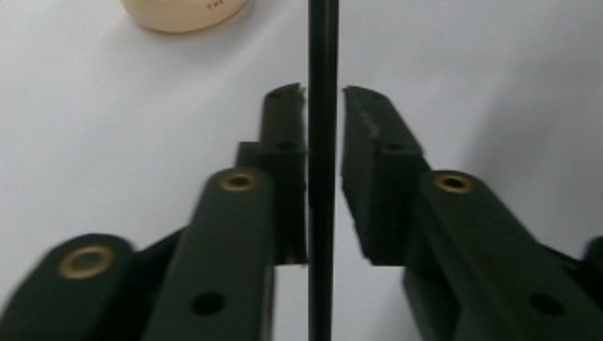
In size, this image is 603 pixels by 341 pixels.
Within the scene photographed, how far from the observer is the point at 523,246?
0.212 ft

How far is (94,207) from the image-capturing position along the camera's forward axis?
8.78 inches

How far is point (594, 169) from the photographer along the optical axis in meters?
0.21

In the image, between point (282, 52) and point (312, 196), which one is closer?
point (312, 196)

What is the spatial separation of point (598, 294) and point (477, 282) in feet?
0.07

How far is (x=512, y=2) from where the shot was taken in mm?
290

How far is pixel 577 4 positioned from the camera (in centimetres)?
28.3

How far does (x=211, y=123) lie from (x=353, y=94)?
0.509ft

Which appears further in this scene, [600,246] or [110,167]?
[110,167]

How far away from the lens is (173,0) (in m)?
0.28

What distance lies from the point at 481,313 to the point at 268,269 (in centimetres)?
3.1

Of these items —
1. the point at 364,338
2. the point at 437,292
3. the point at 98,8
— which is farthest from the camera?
the point at 98,8

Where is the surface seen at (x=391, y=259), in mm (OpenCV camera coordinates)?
(20, 20, 94)

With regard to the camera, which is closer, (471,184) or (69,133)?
(471,184)

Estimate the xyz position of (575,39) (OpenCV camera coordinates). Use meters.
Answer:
(0.175, -0.084, 0.264)

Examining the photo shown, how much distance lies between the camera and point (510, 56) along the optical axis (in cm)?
26.0

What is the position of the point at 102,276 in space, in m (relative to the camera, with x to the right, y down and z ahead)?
(-0.029, 0.016, 0.061)

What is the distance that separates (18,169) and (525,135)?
29.1 centimetres

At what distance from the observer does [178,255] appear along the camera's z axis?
6.3 cm

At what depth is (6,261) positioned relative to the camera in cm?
20.9

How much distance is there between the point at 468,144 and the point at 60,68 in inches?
11.05

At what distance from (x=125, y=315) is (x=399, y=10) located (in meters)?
0.29

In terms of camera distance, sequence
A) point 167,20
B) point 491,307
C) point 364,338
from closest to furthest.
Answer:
1. point 491,307
2. point 364,338
3. point 167,20
